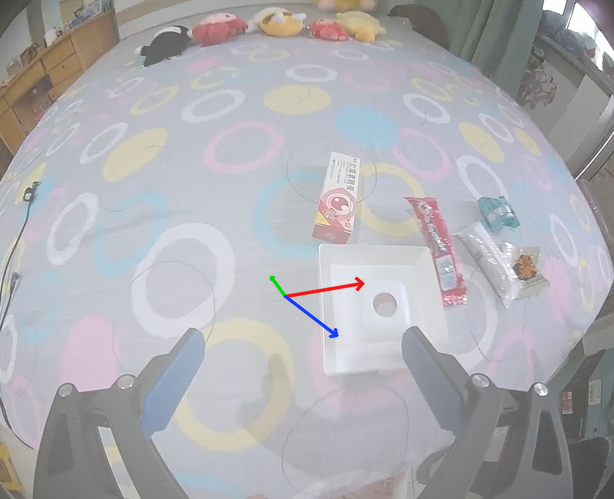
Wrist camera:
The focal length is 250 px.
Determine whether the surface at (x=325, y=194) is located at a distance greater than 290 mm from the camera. no
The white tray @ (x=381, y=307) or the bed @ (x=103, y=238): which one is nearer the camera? the white tray
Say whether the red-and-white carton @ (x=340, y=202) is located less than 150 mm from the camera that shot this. no
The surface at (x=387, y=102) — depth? 371 mm
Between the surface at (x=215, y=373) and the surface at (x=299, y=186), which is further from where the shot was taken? the surface at (x=299, y=186)
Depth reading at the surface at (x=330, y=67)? 433 mm
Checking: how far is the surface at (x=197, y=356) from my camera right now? 98 mm
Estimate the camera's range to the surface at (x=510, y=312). 203 mm
